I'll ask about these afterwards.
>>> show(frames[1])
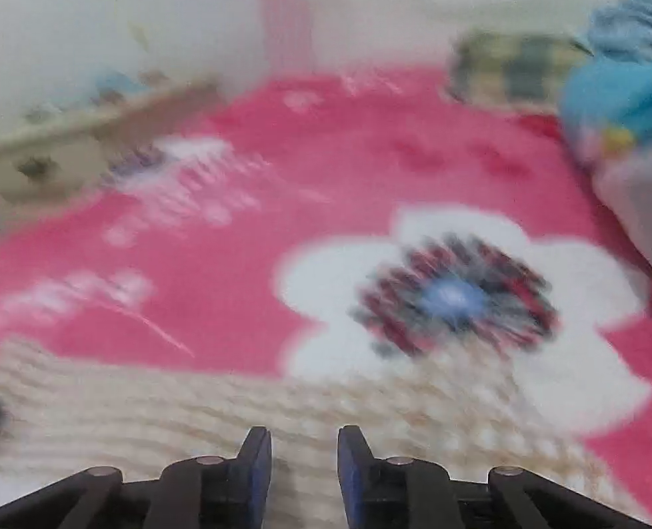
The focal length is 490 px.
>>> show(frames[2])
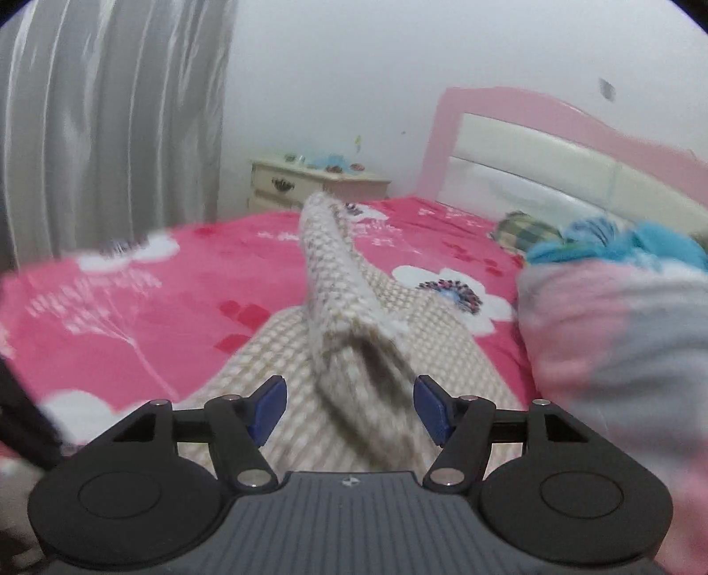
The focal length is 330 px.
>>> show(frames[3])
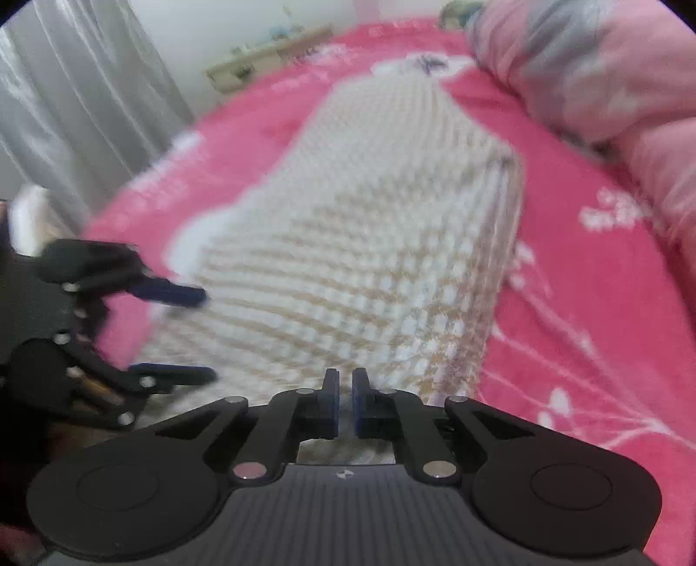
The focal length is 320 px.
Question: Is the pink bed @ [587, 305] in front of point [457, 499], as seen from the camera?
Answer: No

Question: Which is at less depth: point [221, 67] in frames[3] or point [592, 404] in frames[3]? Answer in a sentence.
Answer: Point [592, 404] in frames[3] is closer.

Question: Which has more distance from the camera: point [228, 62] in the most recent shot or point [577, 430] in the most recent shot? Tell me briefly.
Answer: Point [228, 62] in the most recent shot, I'd say.

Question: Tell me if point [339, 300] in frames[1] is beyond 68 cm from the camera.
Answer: No

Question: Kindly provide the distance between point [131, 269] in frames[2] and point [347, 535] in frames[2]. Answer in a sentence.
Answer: The distance is about 49.0 cm.

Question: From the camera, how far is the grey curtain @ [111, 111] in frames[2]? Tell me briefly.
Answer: Looks like 86.9 cm.

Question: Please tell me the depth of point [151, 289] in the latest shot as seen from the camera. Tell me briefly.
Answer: Depth: 20.3 cm.

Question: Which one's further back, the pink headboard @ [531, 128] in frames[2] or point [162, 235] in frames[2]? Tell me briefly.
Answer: The pink headboard @ [531, 128] in frames[2], by depth.

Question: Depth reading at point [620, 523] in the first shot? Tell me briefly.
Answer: Around 6.1 cm.

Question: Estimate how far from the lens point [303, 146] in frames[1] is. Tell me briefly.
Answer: 58.6 cm or so.

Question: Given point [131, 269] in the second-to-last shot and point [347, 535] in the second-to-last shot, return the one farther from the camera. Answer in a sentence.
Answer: Point [131, 269] in the second-to-last shot, it's more distant.

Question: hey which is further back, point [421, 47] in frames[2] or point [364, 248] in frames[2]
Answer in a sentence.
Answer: It would be point [421, 47] in frames[2].

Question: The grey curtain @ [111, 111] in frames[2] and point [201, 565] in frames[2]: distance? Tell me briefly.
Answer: About 146.4 cm, straight-line.

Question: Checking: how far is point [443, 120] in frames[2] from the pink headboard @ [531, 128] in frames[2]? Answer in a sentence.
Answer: I get 35.7 cm.

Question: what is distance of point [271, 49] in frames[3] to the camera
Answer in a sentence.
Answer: It's 106.2 cm away.

